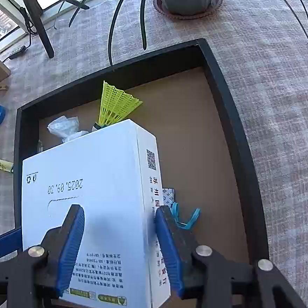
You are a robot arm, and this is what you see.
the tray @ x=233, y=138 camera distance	22.7 centimetres
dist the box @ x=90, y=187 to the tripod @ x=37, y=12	40.6 centimetres
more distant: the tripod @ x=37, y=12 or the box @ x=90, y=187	the tripod
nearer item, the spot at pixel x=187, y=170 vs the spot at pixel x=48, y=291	the spot at pixel x=48, y=291
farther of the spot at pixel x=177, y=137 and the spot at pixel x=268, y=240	the spot at pixel x=177, y=137
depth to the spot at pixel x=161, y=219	10.9 centimetres
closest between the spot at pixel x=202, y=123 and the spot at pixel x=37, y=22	the spot at pixel x=202, y=123
